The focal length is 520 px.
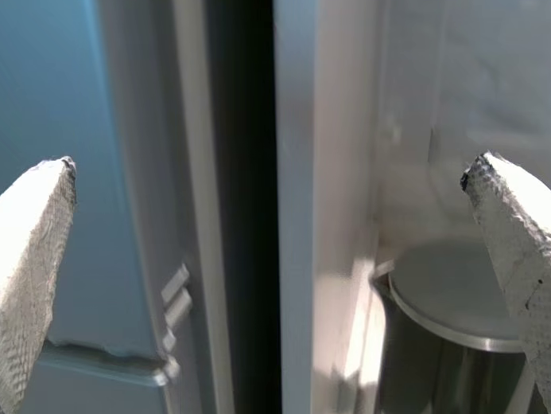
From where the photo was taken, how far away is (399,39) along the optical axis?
640 millimetres

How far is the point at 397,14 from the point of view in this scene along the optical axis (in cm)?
62.8

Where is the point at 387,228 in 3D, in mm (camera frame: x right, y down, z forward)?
(159, 30, 764)

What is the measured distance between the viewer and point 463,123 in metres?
0.679

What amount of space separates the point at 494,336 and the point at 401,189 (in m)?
0.408

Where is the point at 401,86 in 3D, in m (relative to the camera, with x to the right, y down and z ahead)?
(0.157, -0.152, 0.667)

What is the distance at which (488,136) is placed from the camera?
0.683 m

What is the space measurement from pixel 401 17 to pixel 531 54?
15.7cm

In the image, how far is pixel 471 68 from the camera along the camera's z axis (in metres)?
0.646

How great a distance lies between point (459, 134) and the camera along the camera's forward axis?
0.686 metres

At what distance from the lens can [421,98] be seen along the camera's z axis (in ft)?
2.199

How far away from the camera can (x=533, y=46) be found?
0.627m

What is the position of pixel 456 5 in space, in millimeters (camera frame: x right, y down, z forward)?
(208, -234, 615)

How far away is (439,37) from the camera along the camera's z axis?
2.080ft
